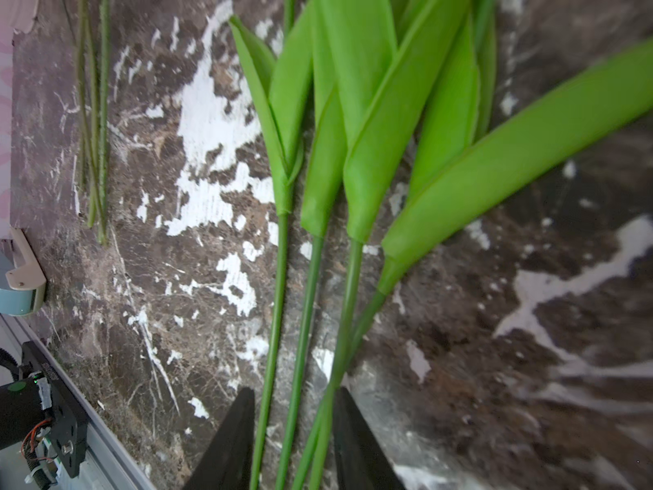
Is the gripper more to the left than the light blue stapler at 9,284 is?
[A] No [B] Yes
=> [A]
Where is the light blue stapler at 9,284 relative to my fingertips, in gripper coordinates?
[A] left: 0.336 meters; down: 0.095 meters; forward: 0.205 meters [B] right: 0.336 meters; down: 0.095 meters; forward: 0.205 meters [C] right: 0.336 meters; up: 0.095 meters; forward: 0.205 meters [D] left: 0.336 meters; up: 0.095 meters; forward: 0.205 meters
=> [A]
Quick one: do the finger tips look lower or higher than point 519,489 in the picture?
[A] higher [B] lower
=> [A]
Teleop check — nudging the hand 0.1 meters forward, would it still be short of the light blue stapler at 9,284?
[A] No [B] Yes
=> [B]
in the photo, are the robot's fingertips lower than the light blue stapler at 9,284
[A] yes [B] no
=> [A]
